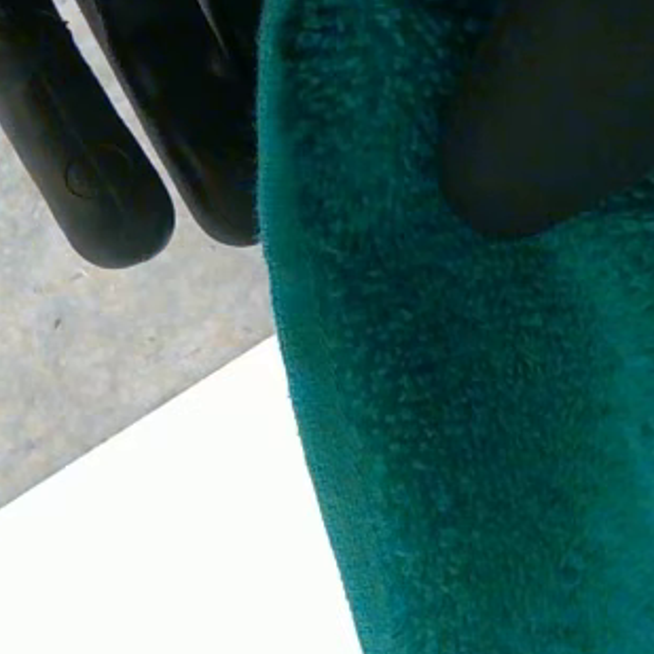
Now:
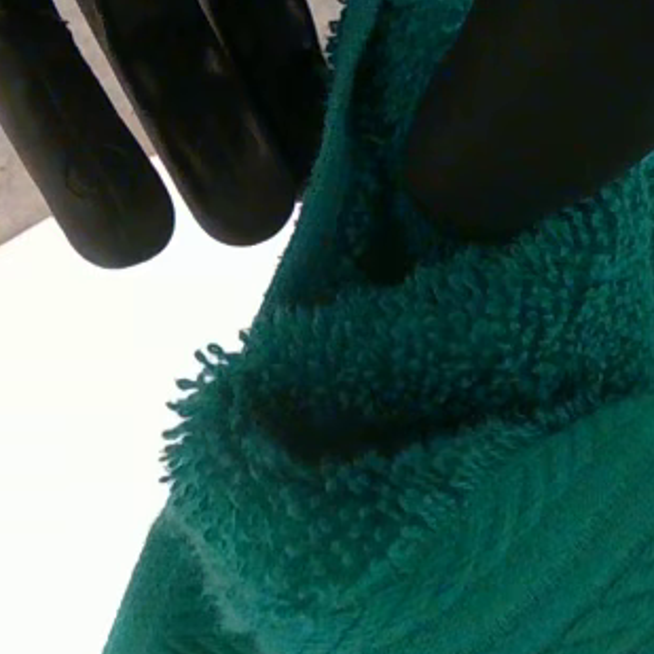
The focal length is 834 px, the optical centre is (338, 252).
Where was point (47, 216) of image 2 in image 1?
[193, 384]
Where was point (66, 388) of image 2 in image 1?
[231, 588]
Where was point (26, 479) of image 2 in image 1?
out of view
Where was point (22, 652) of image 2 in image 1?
out of view
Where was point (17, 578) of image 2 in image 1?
out of view
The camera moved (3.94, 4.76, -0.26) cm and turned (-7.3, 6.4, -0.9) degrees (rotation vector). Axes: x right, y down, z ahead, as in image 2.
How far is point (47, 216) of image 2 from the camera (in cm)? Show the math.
Same point in image 1: (193, 384)
Lens distortion: small
Corrected for the turn = (193, 384) rotated by (7.3, -6.4, 0.9) degrees = (96, 276)
Shift in y = 276 - 216 = 60 px
Pixels from centre = 276 - 252 = 24 px
Depth = (focal length × move down - pixels from centre × move ahead) / shift = (834 × 4.76 - 24 × (-0.26)) / 60 = (3969.84 - (-6.24)) / 60 = 3976.08 / 60 = 66.3 cm
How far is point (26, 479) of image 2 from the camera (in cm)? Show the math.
Same point in image 1: out of view, so can't triangulate
Depth by eye ≈ 41.4 cm
